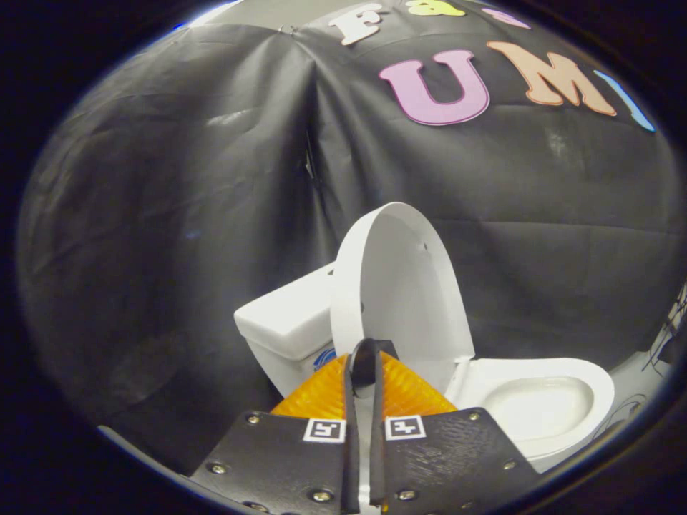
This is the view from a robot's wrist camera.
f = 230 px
Operator: which one closer to camera, the spot at pixel (512,259) or the spot at pixel (324,136)?
Robot: The spot at pixel (512,259).
Operator: Which one's further back, the spot at pixel (209,270) or the spot at pixel (352,172)?
Robot: The spot at pixel (352,172).
Operator: Depth estimate for the spot at pixel (522,350), please. (in m)
Robot: 0.548 m.
Operator: How far off is the spot at pixel (232,372) from whoever took this picture? (in m)
Robot: 0.463 m.
Operator: How far off is the spot at pixel (324,136) from the spot at pixel (209,270)? (in m)
Robot: 0.559 m.
Operator: What's the distance from my viewpoint to the spot at pixel (479,353)? (in m)
Robot: 0.660 m.
